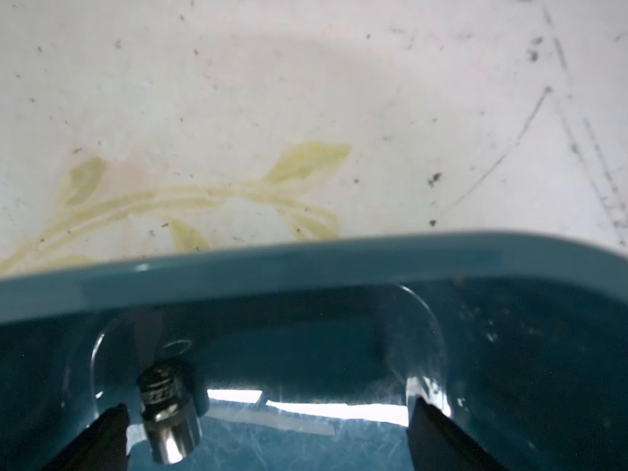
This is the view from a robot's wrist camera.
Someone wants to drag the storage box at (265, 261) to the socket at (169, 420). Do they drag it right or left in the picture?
left
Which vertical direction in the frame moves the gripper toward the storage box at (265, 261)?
up
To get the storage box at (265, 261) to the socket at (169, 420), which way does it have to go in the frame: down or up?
down
